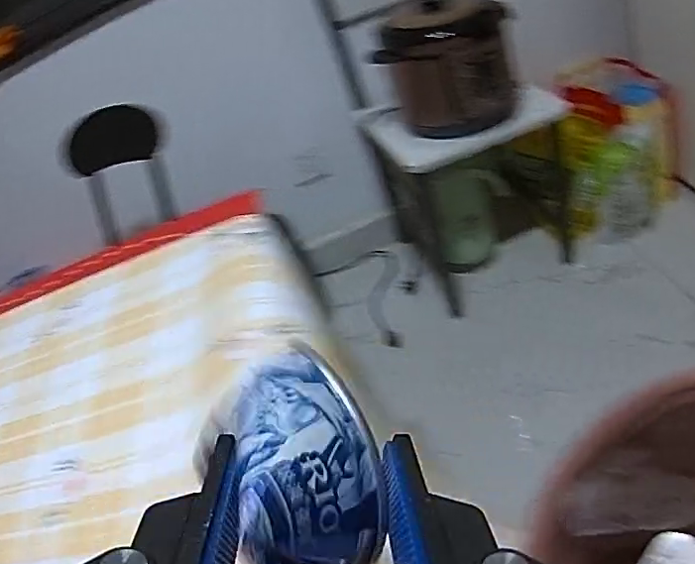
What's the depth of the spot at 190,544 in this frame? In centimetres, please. about 8.0 cm
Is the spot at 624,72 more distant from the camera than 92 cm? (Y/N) Y
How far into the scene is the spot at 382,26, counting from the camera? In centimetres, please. about 117.6 cm
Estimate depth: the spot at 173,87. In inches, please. about 53.5 in
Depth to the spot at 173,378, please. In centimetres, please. about 44.7 cm
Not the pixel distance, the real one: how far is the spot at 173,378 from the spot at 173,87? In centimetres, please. about 109.5 cm
